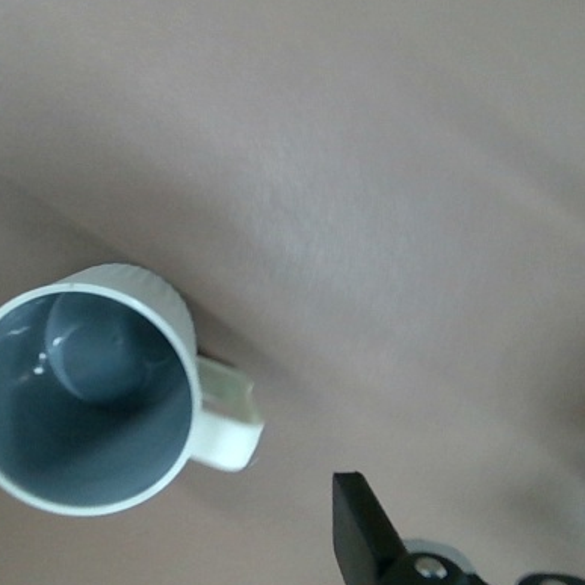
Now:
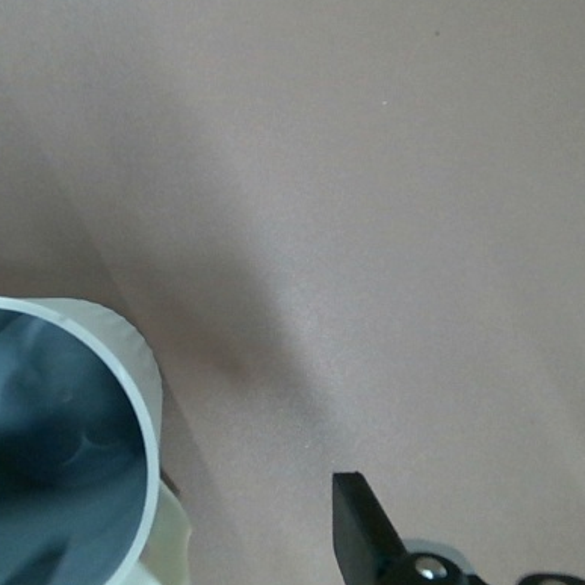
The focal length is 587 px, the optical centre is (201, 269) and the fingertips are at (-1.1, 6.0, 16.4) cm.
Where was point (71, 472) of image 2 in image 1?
[152, 388]
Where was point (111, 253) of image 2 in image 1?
[89, 221]
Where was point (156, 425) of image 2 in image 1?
[187, 336]
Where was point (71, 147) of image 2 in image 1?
[21, 160]
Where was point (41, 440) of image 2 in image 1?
[116, 377]
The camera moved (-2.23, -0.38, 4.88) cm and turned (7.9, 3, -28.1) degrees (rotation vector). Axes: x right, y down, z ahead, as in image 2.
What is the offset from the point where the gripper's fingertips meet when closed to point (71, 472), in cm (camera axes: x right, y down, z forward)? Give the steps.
In image 1: (152, 388)
Lens distortion: small
Corrected for the turn = (152, 388) rotated by (-7.9, -3, 28.1) degrees = (47, 426)
Disparity in y = 426 - 472 = -46 px
Pixels from centre = 426 - 269 = 157 px
Depth = (focal length * move down - pixels from centre * move ahead) / disparity = (587 * (-0.38) - 157 * 4.88) / (-46) = (-223.06 - 766.16) / (-46) = -989.22 / (-46) = 21.5 cm
Right of the camera = (x - centre x) * depth / focal length = (71 - 201) * 21.5 / 587 = -4.8 cm
Down from the camera = (y - centre y) * depth / focal length = (472 - 269) * 21.5 / 587 = 7.4 cm
Offset = (right, down, depth) - fingertips = (-4.8, 7.4, 21.5) - (-1.1, 6.0, 16.4) = (-3.7, 1.4, 5.1) cm
Between the fingers? no
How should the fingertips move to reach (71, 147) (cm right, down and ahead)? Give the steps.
In image 1: (21, 160)
Lens distortion: small
Corrected for the turn = (21, 160) rotated by (-7.9, -3, 28.1) degrees = (46, 160)
Disparity in x = 46 - 71 = -25 px
Pixels from centre = 46 - 201 = -155 px
Depth = (focal length * move right - pixels from centre * move ahead) / disparity = (587 * (-2.23) - (-155) * 4.88) / (-25) = (-1309.01 - (-756.4)) / (-25) = -552.61 / (-25) = 22.1 cm
Right of the camera = (x - centre x) * depth / focal length = (71 - 201) * 22.1 / 587 = -4.9 cm
Down from the camera = (y - centre y) * depth / focal length = (147 - 269) * 22.1 / 587 = -4.6 cm
Offset = (right, down, depth) - fingertips = (-4.9, -4.6, 22.1) - (-1.1, 6.0, 16.4) = (-3.8, -10.6, 5.7) cm
Between the fingers? no
